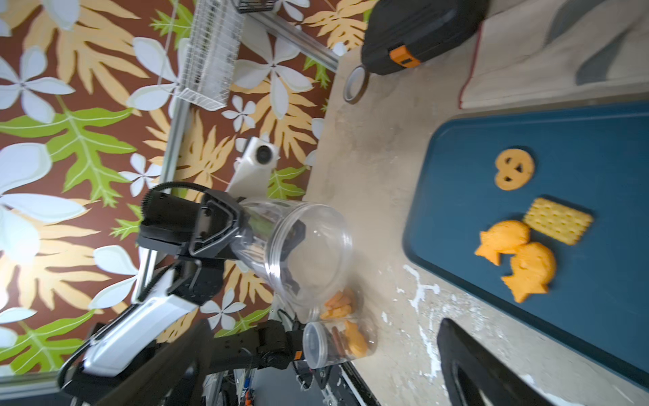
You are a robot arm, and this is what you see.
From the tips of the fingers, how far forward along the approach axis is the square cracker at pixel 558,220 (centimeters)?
14.3 centimeters
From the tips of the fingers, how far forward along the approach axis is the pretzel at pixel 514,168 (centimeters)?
20.7 centimeters
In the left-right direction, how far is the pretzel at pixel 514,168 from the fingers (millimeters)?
233 millimeters to the right
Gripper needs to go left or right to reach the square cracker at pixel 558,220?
Right
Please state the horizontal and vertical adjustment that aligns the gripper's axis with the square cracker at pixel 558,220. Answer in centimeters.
24.3 centimeters to the right, then 3.4 centimeters down
